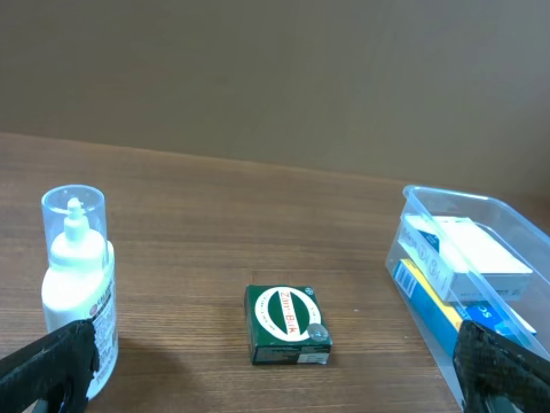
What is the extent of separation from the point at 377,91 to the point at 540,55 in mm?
279

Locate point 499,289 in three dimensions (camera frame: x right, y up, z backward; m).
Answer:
(0.208, -0.077, -0.339)

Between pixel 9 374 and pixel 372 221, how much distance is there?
49.8 cm

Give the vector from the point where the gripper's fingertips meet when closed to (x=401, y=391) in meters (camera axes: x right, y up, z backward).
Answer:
(0.100, -0.112, -0.195)

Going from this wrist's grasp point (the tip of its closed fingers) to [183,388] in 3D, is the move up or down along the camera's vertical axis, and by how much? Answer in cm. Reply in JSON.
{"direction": "down", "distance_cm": 9.3}

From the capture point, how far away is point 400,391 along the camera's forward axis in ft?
0.95

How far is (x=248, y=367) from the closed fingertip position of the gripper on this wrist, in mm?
210

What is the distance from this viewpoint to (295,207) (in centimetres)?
52.2

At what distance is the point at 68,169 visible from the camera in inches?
19.41

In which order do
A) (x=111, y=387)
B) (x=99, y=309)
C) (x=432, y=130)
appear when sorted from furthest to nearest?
(x=432, y=130)
(x=111, y=387)
(x=99, y=309)

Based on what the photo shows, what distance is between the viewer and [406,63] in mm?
580

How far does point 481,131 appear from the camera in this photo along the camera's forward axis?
0.66m

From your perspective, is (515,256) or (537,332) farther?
(515,256)

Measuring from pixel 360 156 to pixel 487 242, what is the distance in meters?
0.31

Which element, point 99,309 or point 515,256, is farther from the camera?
point 515,256

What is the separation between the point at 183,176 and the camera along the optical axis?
1.763ft

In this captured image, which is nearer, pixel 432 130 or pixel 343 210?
pixel 343 210

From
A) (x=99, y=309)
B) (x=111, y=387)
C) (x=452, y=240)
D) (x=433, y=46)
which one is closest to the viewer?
(x=99, y=309)

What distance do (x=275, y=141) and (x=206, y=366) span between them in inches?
16.30

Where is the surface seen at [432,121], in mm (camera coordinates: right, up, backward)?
(273, 148, -639)

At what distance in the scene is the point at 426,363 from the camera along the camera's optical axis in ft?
1.05

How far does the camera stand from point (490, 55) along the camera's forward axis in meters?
0.59

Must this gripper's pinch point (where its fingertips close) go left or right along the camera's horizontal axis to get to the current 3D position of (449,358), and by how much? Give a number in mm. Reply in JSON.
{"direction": "right", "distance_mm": 153}

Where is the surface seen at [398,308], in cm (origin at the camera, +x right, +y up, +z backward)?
(12.6, -10.4, -37.7)

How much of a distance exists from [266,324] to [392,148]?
0.47 metres

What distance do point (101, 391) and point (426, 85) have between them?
602mm

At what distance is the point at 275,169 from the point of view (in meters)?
0.62
